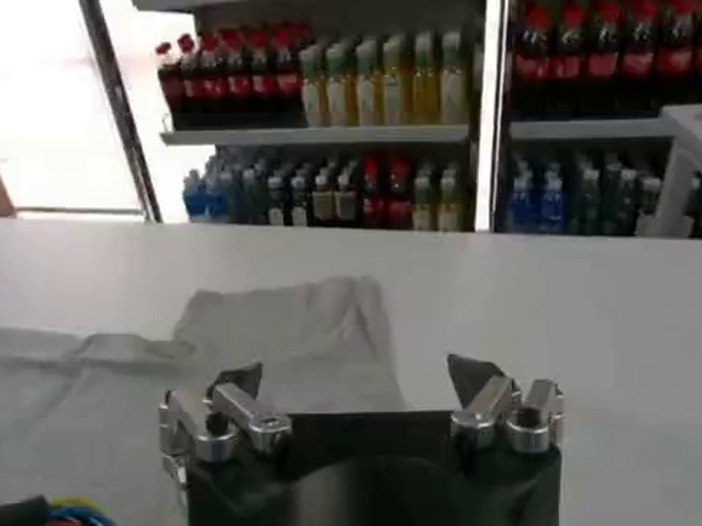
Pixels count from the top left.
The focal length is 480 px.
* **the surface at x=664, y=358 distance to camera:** 33.5 cm.
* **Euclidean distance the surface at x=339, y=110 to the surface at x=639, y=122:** 70.3 cm.
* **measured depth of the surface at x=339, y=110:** 125.2 cm.
